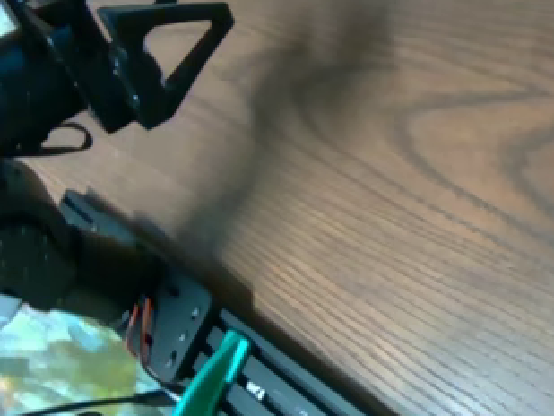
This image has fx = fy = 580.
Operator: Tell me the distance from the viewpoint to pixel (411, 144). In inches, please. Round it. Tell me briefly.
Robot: About 15 inches from the camera.
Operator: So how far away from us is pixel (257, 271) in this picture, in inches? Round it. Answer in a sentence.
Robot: I'd estimate 17 inches.
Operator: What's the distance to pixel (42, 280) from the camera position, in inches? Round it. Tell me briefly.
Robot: 16 inches, roughly.
